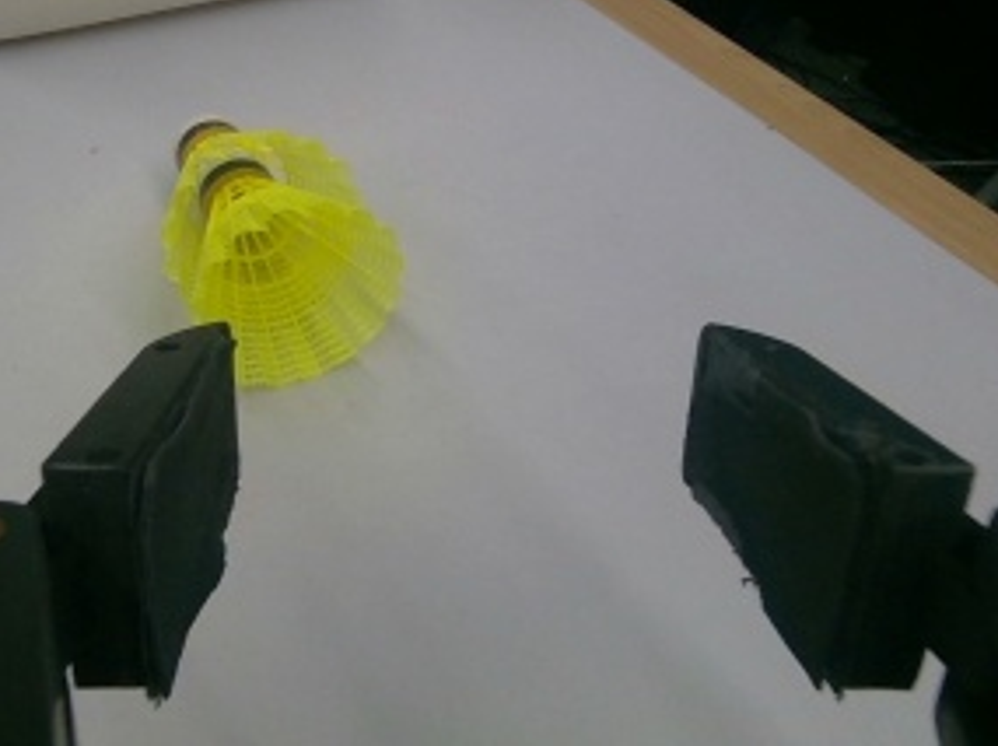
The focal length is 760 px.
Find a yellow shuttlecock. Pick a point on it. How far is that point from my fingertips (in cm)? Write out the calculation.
Where the fingertips would meet: pixel (457, 369), depth ~ 11.2 cm
Yellow shuttlecock: pixel (281, 257), depth ~ 25.3 cm
Forward = object depth - fingertip depth = 25.3 - 11.2 = 14.1 cm
Right of the fingertips ~ -4.7 cm
Down from the fingertips ~ -2.9 cm
Distance = sqrt(forward**2 + right**2 + down**2) = sqrt(14.1**2 + (-4.7)**2 + (-2.9)**2) = 15.1 cm
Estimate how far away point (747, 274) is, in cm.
30.9
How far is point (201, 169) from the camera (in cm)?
24.2
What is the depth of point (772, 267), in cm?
31.5
